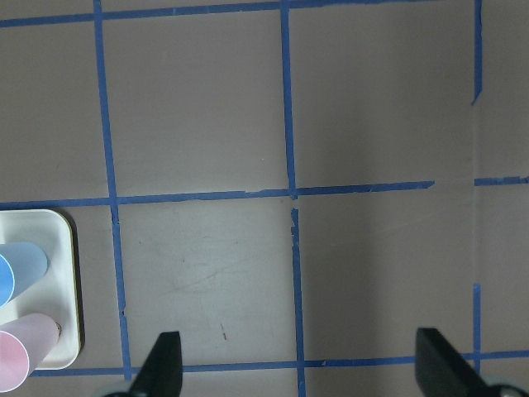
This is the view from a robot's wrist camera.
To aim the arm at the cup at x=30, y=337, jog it 301 millimeters to the left and 141 millimeters down.
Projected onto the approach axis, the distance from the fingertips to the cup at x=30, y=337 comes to 285 millimeters.
